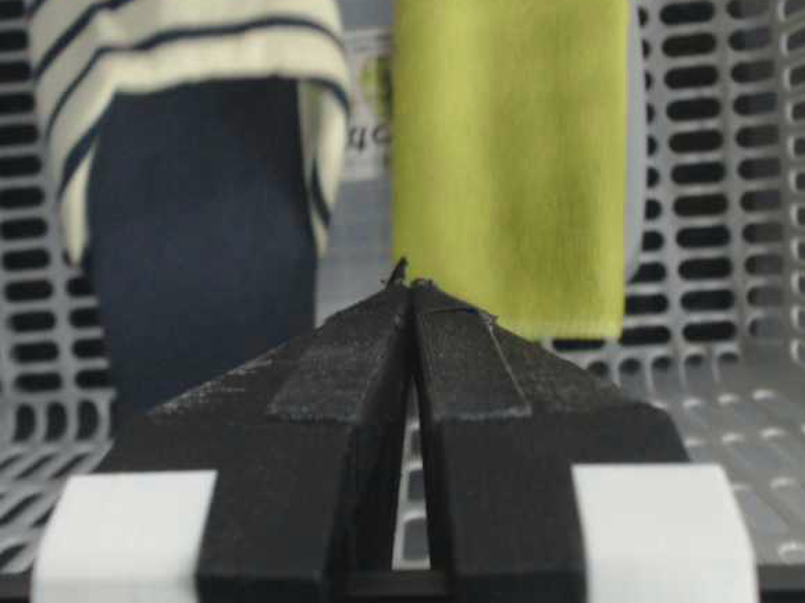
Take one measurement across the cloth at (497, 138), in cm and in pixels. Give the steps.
Physical span ≈ 8.1 cm
Opposite edges: (391, 138), (629, 138)
Span in the image = 629 - 391 = 238 px
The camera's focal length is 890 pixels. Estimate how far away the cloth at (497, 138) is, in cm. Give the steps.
Depth = focal length · physical span / span in the image = 890 · 8.1 / 238 = 30.3 cm
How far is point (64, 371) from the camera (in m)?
0.414
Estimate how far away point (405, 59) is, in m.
0.304
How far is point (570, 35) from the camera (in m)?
0.294
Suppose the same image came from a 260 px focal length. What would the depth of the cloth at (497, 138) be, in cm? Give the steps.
Depth = focal length · physical span / span in the image = 260 · 8.1 / 238 = 8.8 cm
